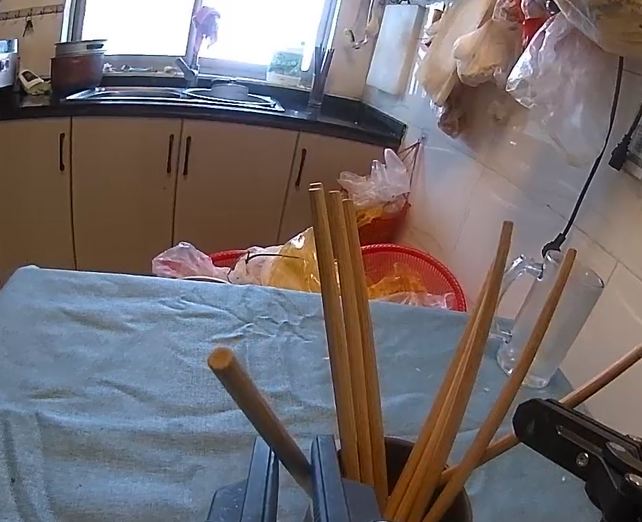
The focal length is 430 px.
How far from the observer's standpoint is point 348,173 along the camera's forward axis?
1.274 m

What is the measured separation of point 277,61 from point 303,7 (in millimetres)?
293

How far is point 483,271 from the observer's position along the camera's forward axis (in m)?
0.902

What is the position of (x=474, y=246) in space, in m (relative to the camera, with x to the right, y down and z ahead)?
(0.353, -0.043, 0.945)

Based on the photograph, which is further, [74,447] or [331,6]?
[331,6]

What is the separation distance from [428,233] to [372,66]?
0.837 meters

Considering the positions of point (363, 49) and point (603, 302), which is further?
point (363, 49)

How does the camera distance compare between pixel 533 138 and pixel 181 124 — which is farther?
pixel 181 124

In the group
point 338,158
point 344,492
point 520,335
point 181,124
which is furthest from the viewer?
point 338,158

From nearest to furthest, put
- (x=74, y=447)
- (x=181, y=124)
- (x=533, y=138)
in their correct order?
(x=74, y=447)
(x=533, y=138)
(x=181, y=124)

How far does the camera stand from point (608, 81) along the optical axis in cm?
54.2

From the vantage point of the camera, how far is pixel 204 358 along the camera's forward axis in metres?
0.374

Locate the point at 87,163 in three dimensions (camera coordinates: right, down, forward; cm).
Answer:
(-74.7, -34.7, 122.8)

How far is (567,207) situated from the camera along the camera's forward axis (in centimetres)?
66.7

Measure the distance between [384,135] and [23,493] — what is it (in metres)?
1.372

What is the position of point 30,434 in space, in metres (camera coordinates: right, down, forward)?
(-0.217, 0.120, 0.245)

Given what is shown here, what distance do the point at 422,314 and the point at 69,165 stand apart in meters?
1.229

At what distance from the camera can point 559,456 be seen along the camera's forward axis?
0.426ft

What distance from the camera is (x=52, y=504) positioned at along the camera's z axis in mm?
205

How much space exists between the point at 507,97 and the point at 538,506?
2.628ft

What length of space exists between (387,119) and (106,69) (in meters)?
1.209

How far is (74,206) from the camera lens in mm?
1280

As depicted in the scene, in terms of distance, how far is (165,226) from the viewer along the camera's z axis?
1.392m
